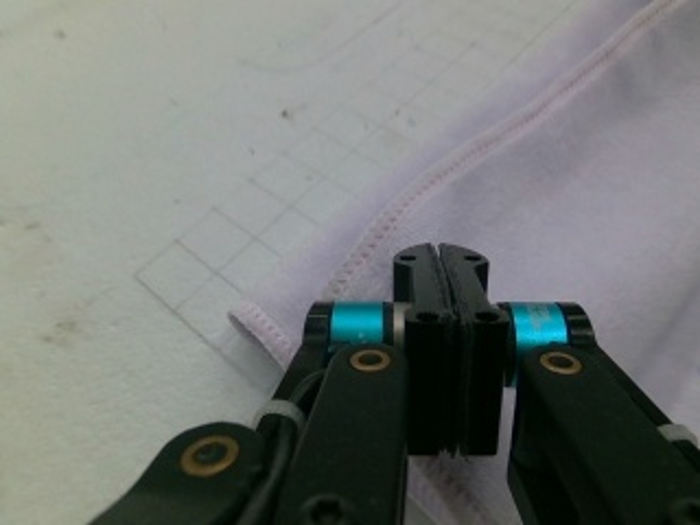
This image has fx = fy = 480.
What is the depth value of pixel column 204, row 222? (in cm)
19.4
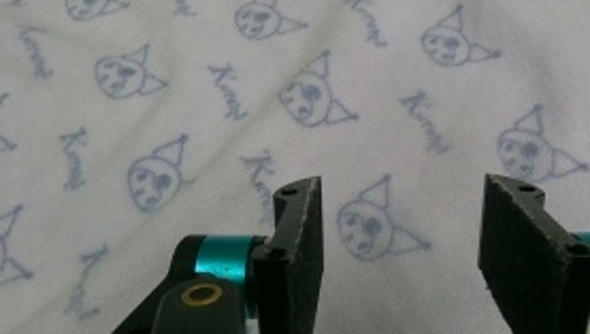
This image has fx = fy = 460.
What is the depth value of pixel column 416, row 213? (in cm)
14.2
